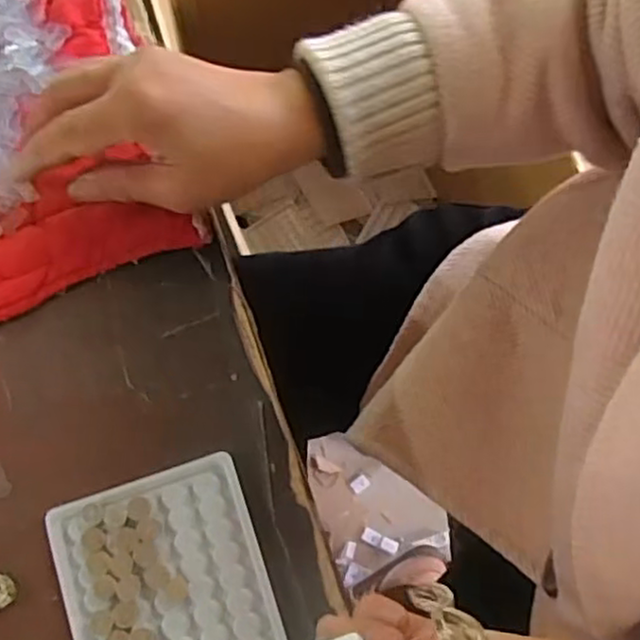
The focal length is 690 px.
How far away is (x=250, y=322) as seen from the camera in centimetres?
37.1

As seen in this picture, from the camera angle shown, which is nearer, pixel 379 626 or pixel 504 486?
pixel 379 626

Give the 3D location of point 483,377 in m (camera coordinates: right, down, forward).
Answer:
(0.098, 0.035, 0.408)

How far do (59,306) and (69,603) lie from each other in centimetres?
15.3

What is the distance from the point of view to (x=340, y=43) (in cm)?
34.4

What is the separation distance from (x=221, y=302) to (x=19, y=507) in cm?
14.6

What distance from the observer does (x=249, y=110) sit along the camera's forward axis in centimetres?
33.0

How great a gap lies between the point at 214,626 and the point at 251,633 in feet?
0.061

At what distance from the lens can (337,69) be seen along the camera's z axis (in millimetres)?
334

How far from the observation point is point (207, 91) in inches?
12.88

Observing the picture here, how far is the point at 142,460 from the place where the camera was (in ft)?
1.124

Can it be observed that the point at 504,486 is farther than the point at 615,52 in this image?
Yes

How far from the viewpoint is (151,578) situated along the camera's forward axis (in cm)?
32.2

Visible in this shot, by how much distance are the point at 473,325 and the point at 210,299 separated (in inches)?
6.34

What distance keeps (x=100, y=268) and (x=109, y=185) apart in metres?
0.047

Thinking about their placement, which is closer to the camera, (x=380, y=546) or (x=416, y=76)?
(x=416, y=76)

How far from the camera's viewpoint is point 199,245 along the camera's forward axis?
15.00 inches

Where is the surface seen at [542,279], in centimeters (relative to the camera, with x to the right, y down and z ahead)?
(13.4, -2.4, 41.7)

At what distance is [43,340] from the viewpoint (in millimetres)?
368

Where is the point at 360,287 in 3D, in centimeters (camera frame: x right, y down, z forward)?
(3.2, -2.4, 55.0)

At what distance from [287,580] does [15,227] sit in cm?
24.1

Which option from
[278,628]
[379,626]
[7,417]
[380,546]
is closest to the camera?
[379,626]

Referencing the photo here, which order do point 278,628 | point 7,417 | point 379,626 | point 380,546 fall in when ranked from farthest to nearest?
point 380,546, point 7,417, point 278,628, point 379,626
